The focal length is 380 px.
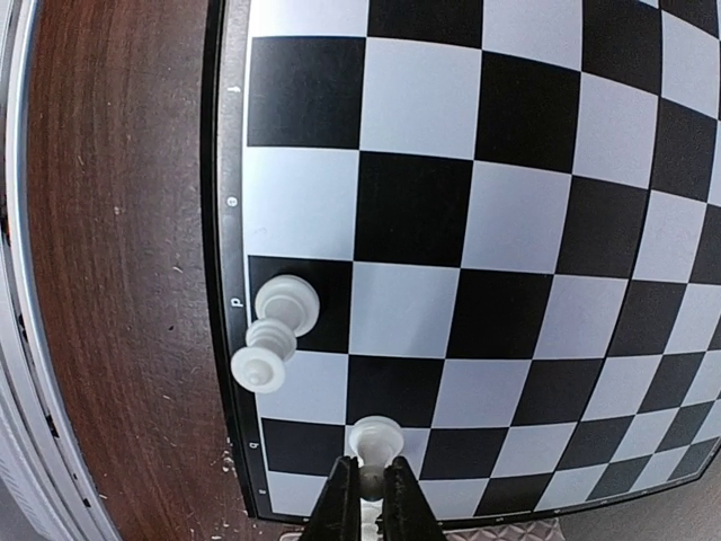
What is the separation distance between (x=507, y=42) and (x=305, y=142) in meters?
0.063

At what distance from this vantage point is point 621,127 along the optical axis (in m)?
0.094

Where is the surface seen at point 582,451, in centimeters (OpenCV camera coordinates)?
(9.7, 8.2, 13.8)

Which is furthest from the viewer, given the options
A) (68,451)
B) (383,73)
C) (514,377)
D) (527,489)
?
(68,451)

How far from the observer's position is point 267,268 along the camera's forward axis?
111 millimetres

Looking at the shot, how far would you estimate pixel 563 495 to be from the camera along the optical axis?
0.490 feet

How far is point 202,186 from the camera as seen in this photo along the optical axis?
0.103 meters

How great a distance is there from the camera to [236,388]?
0.126 m

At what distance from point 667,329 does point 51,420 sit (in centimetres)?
32.5

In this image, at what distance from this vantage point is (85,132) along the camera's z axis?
0.364 feet

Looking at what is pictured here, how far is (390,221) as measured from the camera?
10.6cm

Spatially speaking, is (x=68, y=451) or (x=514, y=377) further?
(x=68, y=451)

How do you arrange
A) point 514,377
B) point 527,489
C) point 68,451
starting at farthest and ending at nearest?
point 68,451 > point 527,489 > point 514,377

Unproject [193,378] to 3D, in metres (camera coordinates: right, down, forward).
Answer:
(-0.073, 0.046, 0.145)

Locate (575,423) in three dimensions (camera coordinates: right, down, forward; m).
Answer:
(0.085, 0.064, 0.132)

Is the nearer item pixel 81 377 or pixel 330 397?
pixel 330 397

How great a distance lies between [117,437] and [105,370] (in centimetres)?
4.7

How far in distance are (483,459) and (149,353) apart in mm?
146

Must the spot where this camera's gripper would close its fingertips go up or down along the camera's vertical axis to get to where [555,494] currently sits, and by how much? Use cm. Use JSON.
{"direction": "down", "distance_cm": 5.6}

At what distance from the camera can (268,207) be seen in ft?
0.343

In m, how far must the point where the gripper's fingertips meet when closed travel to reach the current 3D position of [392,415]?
0.038

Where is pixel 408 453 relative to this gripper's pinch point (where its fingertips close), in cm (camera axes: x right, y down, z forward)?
(1.5, 1.7, 4.4)

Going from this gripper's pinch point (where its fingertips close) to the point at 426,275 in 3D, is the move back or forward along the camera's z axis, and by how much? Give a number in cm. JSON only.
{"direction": "forward", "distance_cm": 1.9}

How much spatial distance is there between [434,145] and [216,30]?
0.070m

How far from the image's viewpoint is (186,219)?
4.82 inches

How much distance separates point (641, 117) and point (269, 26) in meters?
0.115

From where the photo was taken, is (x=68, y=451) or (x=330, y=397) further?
(x=68, y=451)
